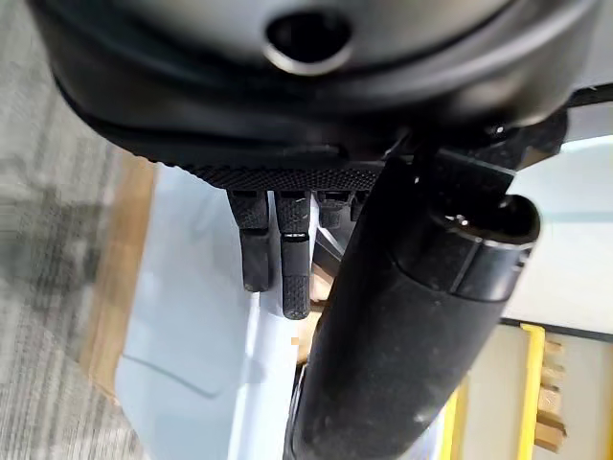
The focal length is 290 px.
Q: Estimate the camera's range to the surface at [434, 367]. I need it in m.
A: 0.074 m, roughly.
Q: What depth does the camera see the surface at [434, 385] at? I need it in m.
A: Looks like 0.077 m.
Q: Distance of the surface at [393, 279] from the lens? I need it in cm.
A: The camera is 6.8 cm from the surface at [393, 279].
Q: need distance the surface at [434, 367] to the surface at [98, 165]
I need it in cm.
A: roughly 57.8 cm
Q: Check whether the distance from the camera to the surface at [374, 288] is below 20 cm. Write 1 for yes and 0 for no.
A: 1
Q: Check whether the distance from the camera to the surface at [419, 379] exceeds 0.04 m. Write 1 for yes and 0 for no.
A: 1
